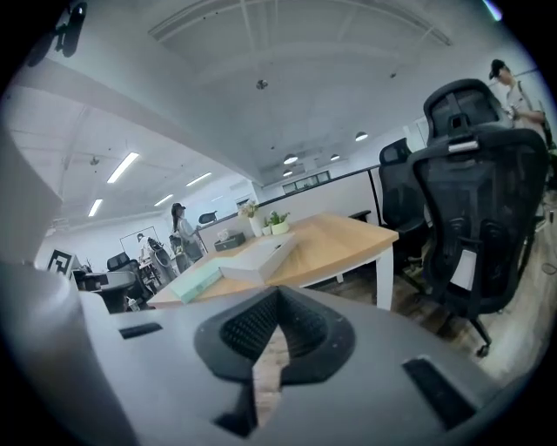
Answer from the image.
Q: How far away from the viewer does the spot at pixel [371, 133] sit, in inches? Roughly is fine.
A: The spot at pixel [371, 133] sits 163 in from the camera.
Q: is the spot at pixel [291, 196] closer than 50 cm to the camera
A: No
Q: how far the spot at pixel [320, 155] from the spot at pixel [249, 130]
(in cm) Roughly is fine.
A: Between the spot at pixel [320, 155] and the spot at pixel [249, 130], the distance is 424 cm.
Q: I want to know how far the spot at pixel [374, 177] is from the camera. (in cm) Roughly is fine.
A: In this image, the depth of the spot at pixel [374, 177] is roughly 107 cm.
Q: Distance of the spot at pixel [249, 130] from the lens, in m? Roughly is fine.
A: In this image, the depth of the spot at pixel [249, 130] is roughly 3.46 m.
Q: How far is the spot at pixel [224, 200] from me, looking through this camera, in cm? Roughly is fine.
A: The spot at pixel [224, 200] has a depth from the camera of 532 cm.
